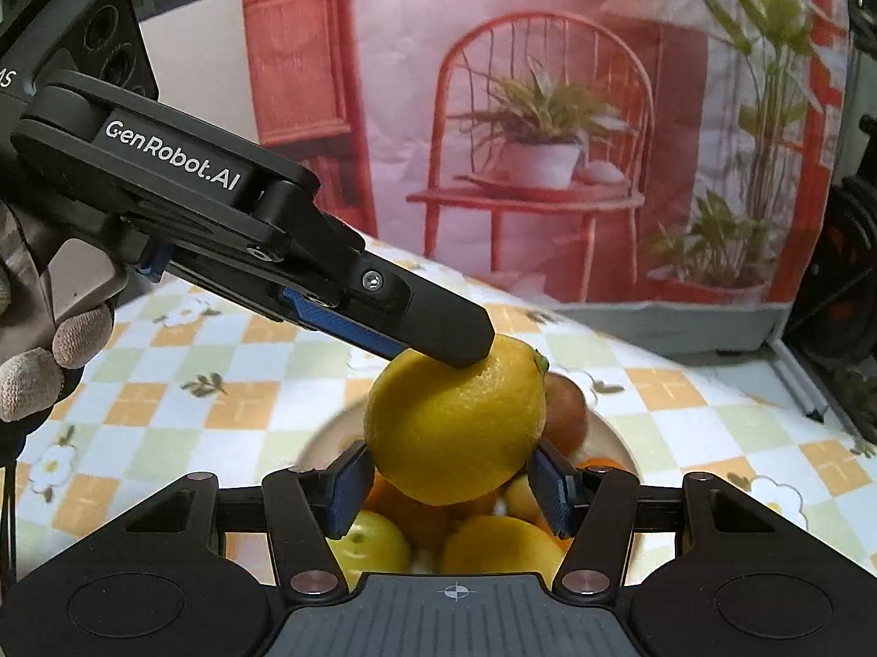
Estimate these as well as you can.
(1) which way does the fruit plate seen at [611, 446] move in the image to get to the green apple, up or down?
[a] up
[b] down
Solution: b
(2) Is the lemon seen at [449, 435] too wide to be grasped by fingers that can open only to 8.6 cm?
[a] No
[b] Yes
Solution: a
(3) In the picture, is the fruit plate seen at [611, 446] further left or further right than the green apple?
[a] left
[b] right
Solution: b
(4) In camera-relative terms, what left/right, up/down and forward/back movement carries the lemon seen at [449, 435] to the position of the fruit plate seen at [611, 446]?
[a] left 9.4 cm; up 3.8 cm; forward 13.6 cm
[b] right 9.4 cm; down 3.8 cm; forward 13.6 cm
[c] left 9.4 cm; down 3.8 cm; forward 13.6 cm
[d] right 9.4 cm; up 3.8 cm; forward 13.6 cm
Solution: b
